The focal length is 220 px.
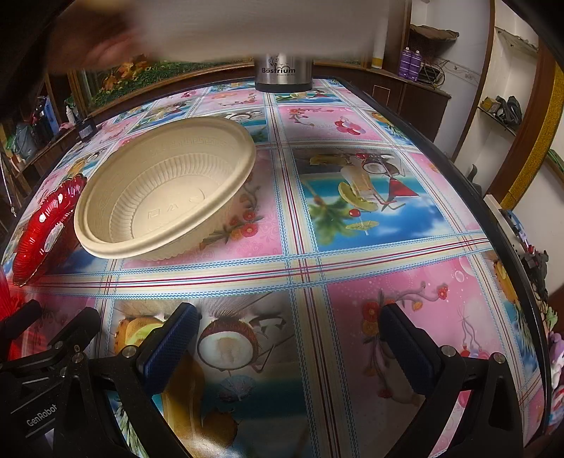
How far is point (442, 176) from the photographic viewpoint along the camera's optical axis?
0.197 m

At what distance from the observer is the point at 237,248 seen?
0.456 ft

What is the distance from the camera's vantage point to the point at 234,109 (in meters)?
0.299

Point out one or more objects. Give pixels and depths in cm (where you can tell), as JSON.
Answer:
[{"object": "plate", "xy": [49, 225]}, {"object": "bowl", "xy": [166, 189], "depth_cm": 17.2}]

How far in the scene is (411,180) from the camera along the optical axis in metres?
0.187

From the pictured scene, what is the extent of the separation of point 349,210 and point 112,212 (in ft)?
0.642

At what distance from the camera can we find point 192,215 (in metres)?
0.102

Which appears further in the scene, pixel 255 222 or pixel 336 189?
pixel 336 189

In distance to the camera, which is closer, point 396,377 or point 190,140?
point 396,377

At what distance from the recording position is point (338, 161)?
0.199 meters

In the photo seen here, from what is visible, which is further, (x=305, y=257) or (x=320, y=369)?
(x=305, y=257)

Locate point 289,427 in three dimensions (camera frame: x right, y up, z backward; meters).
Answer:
(0.001, -0.088, -0.075)

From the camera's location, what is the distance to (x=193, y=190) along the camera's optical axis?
16.9cm

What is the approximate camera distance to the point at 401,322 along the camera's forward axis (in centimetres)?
8.4

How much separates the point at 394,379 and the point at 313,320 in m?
0.058

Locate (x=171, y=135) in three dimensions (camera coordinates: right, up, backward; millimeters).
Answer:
(-109, 100, -163)

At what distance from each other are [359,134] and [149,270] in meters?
0.270

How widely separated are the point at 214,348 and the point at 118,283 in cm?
9.0
